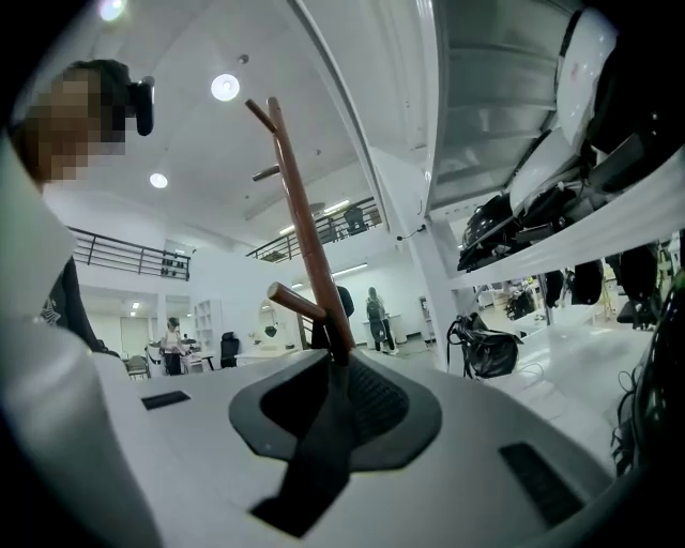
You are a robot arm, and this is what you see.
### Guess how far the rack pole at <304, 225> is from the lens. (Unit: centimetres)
Maybe 23 centimetres.

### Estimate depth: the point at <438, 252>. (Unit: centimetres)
Approximately 77 centimetres.

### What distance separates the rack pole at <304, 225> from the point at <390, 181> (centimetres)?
~102 centimetres

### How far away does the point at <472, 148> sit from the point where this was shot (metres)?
The depth is 0.40 metres.

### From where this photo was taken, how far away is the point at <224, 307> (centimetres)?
Roughly 274 centimetres.

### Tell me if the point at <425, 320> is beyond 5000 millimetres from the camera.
no

